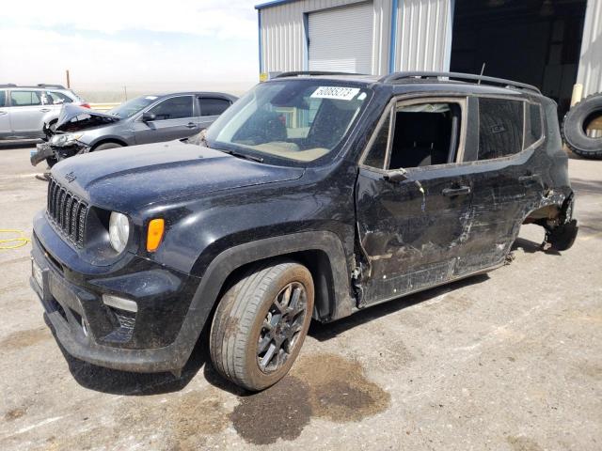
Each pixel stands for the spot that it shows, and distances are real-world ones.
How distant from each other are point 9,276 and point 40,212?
1.54 metres

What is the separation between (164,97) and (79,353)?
7.68m

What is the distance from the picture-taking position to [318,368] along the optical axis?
3.15m

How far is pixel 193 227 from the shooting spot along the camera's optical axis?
244 cm

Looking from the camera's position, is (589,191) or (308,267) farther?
(589,191)

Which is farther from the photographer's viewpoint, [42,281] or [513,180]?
[513,180]

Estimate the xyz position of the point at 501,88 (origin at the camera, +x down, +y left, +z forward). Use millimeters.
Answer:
(-1158, -1700, 4258)

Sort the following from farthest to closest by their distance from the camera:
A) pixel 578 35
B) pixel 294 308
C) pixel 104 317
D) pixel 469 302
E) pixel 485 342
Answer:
1. pixel 578 35
2. pixel 469 302
3. pixel 485 342
4. pixel 294 308
5. pixel 104 317

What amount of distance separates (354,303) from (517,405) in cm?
110

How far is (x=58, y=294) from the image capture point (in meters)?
2.70

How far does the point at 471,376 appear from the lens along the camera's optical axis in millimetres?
3111

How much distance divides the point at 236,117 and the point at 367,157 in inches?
50.6

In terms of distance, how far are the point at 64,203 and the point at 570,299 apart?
401cm

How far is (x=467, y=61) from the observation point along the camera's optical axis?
2894cm

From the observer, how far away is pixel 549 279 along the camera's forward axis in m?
4.76

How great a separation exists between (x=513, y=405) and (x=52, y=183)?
316 centimetres

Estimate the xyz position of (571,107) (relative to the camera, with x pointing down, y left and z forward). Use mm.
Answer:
(-2928, -6707, 12477)

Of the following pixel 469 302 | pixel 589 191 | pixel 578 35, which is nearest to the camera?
pixel 469 302

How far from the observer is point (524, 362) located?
3.28 metres

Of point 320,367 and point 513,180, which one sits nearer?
point 320,367

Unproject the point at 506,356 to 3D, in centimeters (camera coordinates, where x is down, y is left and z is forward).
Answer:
(87, -137, 335)

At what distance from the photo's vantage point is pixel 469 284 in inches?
181

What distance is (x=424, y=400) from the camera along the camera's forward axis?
286 cm
